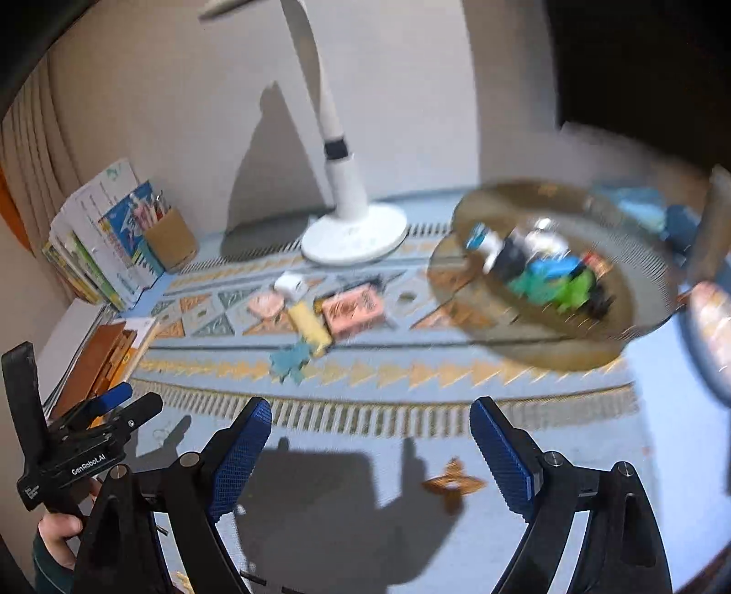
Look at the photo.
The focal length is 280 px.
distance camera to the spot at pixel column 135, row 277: 45.8 cm
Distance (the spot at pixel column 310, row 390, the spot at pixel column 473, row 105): 44.1 cm
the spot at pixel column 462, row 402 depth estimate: 21.2 cm
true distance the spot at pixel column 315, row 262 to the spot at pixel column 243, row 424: 31.0 cm
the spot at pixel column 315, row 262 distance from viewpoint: 37.4 cm
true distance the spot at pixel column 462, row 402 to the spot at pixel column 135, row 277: 66.2 cm
